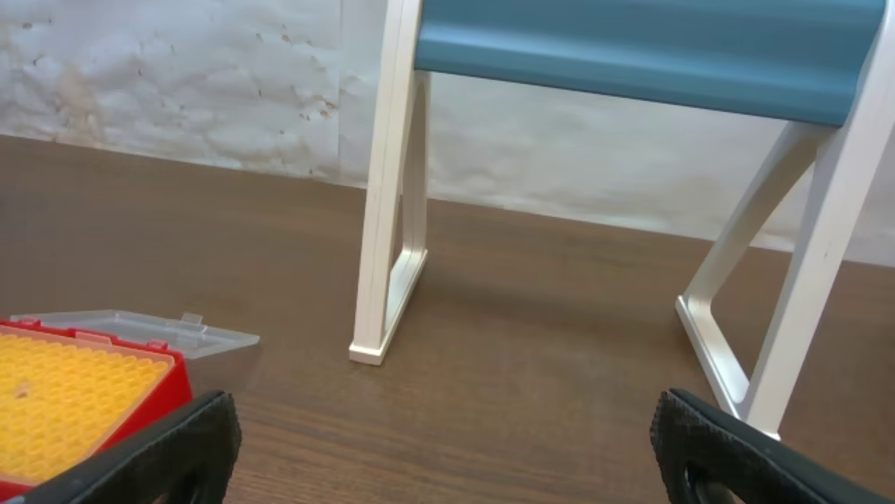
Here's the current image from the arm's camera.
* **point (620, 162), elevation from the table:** 0.083m
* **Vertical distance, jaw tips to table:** 0.174m
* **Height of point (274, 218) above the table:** 0.000m
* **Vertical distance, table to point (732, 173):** 0.089m
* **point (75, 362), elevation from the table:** 0.057m
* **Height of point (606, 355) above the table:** 0.000m
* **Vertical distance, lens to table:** 0.253m
